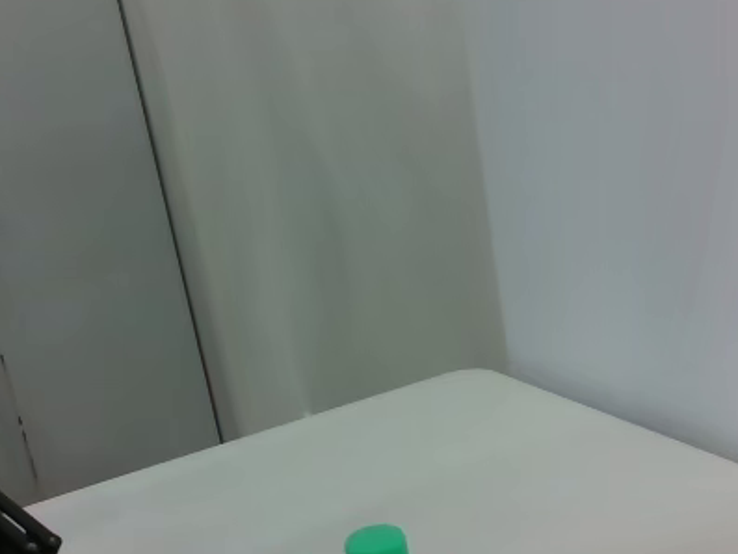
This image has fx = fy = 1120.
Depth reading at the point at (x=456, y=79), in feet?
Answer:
3.7 feet.
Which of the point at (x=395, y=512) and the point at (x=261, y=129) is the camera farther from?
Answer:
The point at (x=261, y=129).
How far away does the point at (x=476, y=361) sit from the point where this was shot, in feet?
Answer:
4.0 feet.
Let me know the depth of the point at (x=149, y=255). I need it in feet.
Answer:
6.2 feet.
